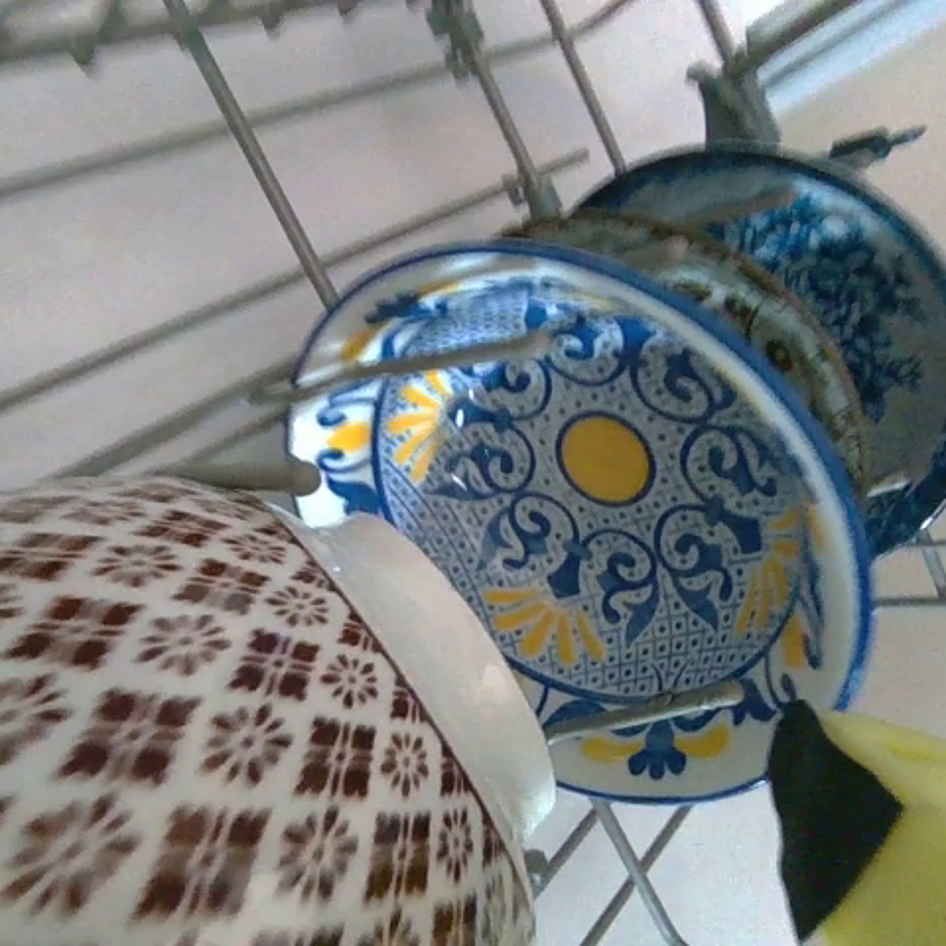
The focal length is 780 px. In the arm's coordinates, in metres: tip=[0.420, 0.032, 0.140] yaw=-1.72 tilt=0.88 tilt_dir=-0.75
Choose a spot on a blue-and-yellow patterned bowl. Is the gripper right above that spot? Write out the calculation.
Blue-and-yellow patterned bowl: at (596, 503)
Where the gripper would land: (162, 695)
Error right in the image ≈ 0.082 m
Error up in the image ≈ 0.048 m
Image right, in the arm's axes = (cos(yaw), sin(yaw)) = (cos(-1.72), sin(-1.72)) = (-0.149, -0.989)
Image up, in the arm's axes = (-sin(yaw), cos(yaw)) = (0.989, -0.149)
Move = error right * image right + error up * image up = 0.082 * (-0.149, -0.989) + 0.048 * (0.989, -0.149) = (0.035, -0.088) m
Goal = tip + move = (0.420, 0.032) + (0.035, -0.088) = (0.455, -0.056) m
Distance to move = sqrt(0.035^2 + (-0.088)^2) = 0.095 m
Lined up (within 0.02 m)? 0.095 >= 0.02, so no
